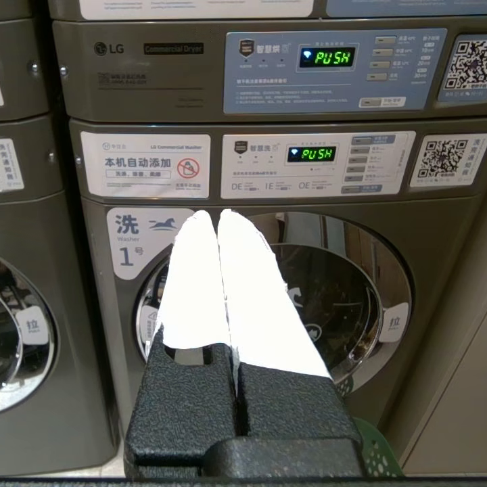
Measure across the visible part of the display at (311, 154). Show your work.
True span: about 6.8 cm
Edges: (287, 154), (335, 154)
Span in pixels = 335 - 287 = 48 px
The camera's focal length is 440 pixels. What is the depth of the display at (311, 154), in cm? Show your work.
Distance from the camera = focal length * true span / span in pixels = 440 * 6.8 / 48 = 62.3 cm
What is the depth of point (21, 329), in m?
0.854
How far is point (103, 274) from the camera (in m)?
0.786
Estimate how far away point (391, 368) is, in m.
0.921
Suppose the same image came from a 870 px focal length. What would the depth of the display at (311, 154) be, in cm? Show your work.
Distance from the camera = focal length * true span / span in pixels = 870 * 6.8 / 48 = 123.2 cm
